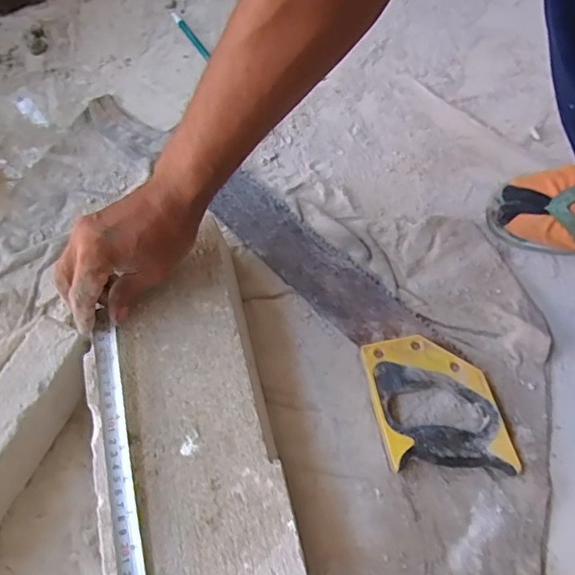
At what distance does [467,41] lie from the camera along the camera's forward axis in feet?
2.203

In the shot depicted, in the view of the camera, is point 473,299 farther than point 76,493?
Yes

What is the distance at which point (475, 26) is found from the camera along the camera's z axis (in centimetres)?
69.2

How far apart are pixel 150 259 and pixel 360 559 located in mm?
322

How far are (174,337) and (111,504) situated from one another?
14.5 centimetres

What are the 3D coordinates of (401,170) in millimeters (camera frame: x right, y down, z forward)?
(136, -139, 606)

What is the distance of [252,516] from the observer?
1.325 feet

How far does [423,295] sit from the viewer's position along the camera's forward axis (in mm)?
543

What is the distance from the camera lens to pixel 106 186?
2.027 ft

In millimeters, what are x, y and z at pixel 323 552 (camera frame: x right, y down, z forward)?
(33, 237, 458)

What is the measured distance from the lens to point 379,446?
489 millimetres

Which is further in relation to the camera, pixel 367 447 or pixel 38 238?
pixel 38 238

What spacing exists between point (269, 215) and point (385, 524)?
338 mm

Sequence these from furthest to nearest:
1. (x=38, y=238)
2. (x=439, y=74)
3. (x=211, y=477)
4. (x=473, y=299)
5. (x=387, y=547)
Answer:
1. (x=439, y=74)
2. (x=38, y=238)
3. (x=473, y=299)
4. (x=387, y=547)
5. (x=211, y=477)

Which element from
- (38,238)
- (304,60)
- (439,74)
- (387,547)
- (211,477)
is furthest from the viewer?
(439,74)

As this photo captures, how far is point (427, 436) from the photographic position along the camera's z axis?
0.466m

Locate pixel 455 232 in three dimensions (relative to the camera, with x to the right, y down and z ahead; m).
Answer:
(0.184, -0.060, 0.559)

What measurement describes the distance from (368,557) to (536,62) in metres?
0.616

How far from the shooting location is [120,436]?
1.395ft

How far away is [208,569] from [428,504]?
206 millimetres

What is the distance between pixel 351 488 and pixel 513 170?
1.321 feet

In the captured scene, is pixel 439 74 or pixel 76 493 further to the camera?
pixel 439 74

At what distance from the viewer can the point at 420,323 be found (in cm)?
52.3
